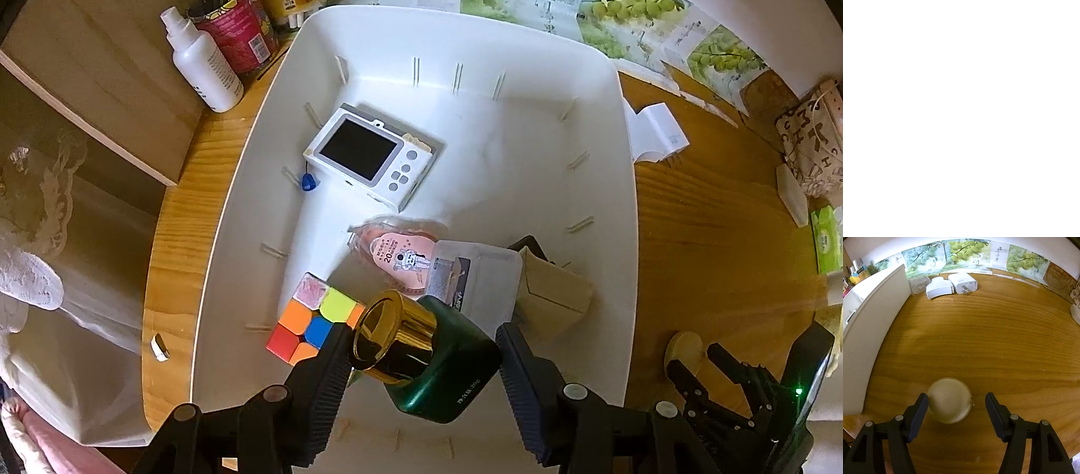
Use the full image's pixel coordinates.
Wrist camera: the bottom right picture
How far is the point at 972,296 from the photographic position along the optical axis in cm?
20.7

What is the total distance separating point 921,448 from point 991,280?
0.364m

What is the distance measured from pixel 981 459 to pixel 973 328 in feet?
0.622

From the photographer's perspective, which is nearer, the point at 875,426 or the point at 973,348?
the point at 875,426

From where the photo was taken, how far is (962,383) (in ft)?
0.412

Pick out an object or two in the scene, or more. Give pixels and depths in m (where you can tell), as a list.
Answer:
- round cream disc (949, 400): 0.114 m
- wooden table (992, 346): 0.158 m
- grape-print sheets (964, 257)
- clear case (918, 283)
- white charger (963, 282): 0.188 m
- white curved block (939, 287): 0.189 m

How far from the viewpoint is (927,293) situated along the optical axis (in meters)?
0.188

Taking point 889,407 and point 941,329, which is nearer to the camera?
point 889,407

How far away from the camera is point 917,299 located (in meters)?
0.212

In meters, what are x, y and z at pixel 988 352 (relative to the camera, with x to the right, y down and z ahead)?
(0.037, -0.004, 0.154)

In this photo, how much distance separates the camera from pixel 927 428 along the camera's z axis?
4.52 inches

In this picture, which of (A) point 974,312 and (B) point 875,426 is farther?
(A) point 974,312

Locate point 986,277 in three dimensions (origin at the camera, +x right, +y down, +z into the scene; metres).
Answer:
(0.068, -0.212, 0.244)

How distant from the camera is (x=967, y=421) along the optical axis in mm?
119

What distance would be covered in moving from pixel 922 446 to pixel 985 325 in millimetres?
199

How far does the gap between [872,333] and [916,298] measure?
129 millimetres

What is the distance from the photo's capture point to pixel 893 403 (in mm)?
127

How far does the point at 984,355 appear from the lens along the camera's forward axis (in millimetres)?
153
